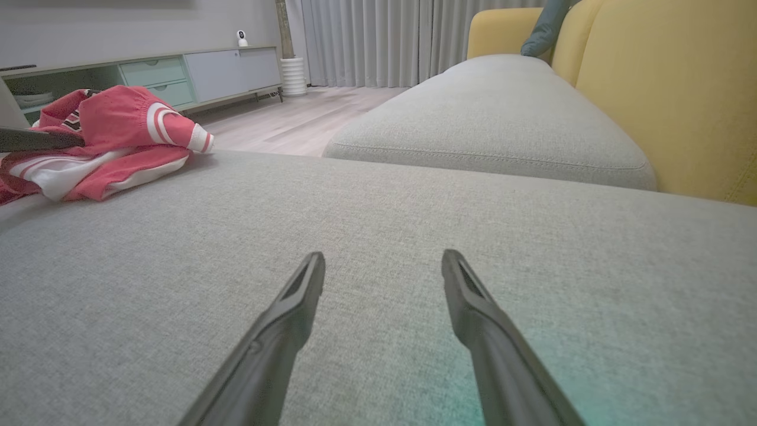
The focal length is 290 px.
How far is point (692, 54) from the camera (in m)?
0.399
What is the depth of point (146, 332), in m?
0.129
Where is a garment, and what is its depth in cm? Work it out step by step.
Location: (113, 142)
Endpoints: (98, 92), (109, 196)
Apparent size = √((109 - 98)² + (196 - 92)²) = 105 px
Actual size ≈ 9.8 cm
Distance = focal length · actual size / apparent size = 290 · 9.8 / 105 = 27.1 cm
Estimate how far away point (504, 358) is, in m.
0.066
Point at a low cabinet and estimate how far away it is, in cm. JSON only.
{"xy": [178, 73], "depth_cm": 195.2}
